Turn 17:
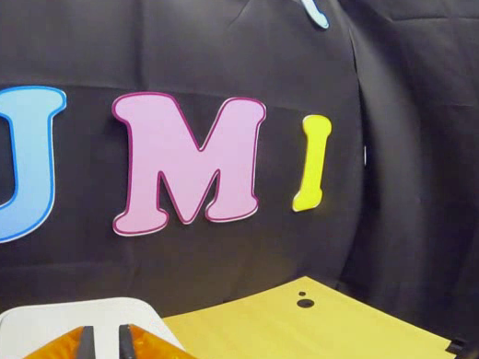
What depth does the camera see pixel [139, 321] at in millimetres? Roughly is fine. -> Somewhere near 328 millimetres.
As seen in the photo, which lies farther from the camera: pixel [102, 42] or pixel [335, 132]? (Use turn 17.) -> I'd go with pixel [335, 132].
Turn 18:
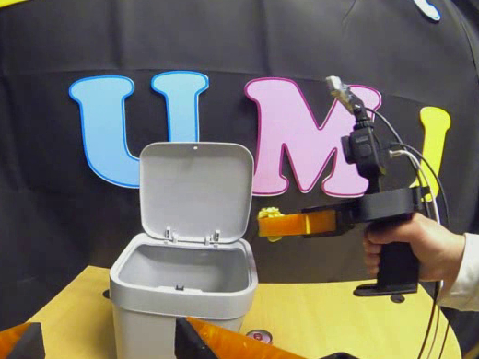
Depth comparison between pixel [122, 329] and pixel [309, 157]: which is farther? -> pixel [309, 157]
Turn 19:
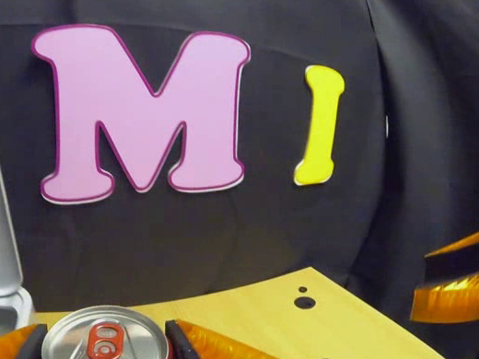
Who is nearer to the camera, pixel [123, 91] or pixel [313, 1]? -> Pixel [123, 91] is in front.
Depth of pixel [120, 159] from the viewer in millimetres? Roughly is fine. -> It's 422 millimetres away.
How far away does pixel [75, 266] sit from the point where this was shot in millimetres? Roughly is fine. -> It's about 460 millimetres away.
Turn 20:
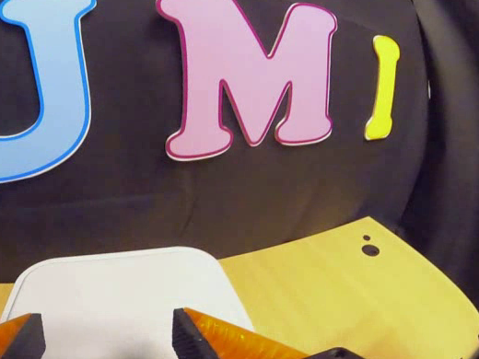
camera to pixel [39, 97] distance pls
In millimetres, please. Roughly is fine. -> Maybe 310 millimetres.
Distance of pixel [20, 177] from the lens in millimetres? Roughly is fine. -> It's about 340 millimetres away.
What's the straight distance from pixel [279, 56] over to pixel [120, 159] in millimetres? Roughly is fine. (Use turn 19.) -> Around 379 millimetres, point to point.
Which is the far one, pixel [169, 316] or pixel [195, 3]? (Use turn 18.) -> Pixel [195, 3] is further.
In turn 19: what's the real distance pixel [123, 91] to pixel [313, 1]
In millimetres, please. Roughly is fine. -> Best guess: 526 millimetres.
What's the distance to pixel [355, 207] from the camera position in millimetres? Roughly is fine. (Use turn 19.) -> The camera is 835 millimetres from pixel [355, 207].
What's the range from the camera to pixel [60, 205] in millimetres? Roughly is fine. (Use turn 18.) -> Close to 708 millimetres.
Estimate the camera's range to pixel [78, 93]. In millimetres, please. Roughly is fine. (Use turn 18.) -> 597 millimetres from the camera.
